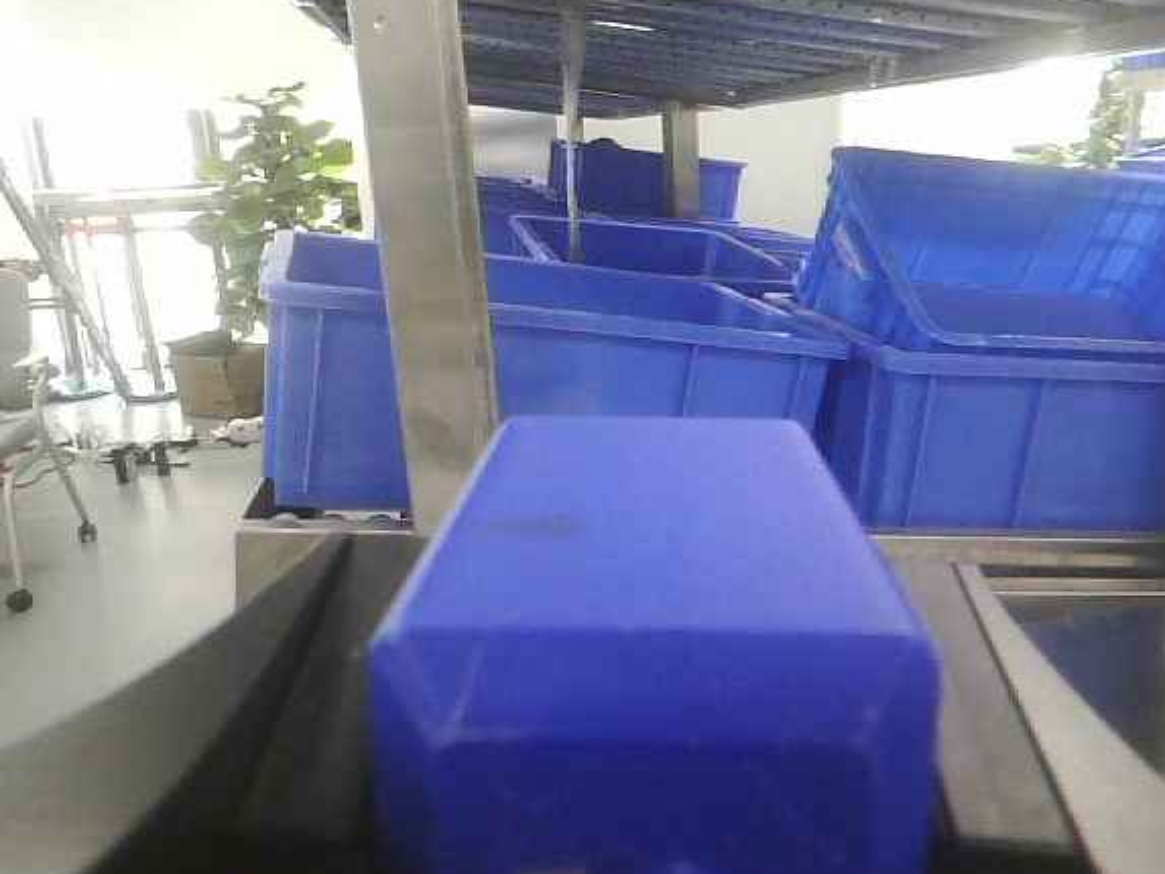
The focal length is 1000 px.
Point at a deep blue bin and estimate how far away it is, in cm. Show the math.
Pixel: (938, 440)
Edge pixels: (971, 526), (995, 357)
Span in pixels = sqrt((995 - 971)**2 + (526 - 357)**2) = 171 px
Real span ~ 14.9 cm
Distance from the camera = focal length * real span / span in pixels = 1000 * 14.9 / 171 = 87.1 cm
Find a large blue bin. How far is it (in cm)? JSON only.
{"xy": [590, 342], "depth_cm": 79.3}
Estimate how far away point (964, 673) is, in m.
0.088
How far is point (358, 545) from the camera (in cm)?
11.8
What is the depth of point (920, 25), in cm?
107.9
